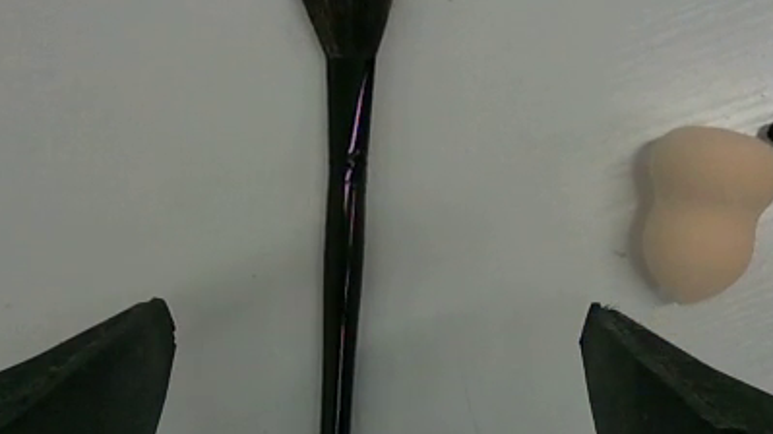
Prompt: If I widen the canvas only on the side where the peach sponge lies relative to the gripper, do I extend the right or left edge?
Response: Right.

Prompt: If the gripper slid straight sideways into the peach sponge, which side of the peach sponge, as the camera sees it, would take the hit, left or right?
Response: Left.

